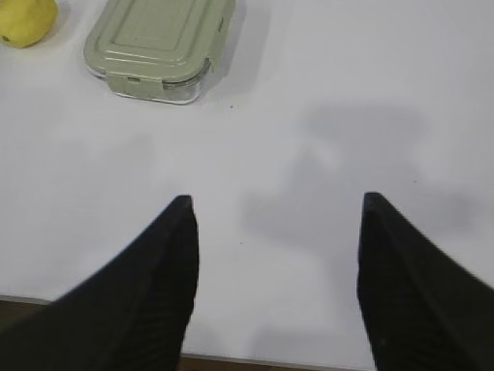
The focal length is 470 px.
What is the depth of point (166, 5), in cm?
41.7
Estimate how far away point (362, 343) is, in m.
0.314
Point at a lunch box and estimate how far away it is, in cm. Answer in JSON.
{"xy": [162, 28], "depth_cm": 40.1}
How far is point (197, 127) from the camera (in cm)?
41.2
